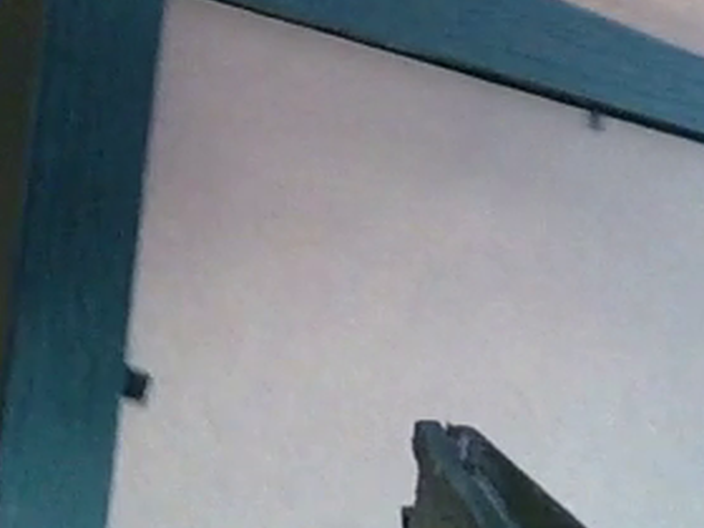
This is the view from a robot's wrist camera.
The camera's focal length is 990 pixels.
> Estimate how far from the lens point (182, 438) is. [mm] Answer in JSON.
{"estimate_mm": 145}
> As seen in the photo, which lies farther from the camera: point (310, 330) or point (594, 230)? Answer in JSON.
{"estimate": "point (594, 230)"}
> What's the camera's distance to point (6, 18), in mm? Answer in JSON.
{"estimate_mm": 119}
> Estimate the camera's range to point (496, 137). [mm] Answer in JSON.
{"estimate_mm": 194}
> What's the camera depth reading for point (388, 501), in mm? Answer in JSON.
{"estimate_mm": 180}
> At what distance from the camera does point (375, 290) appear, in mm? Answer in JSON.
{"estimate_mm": 172}
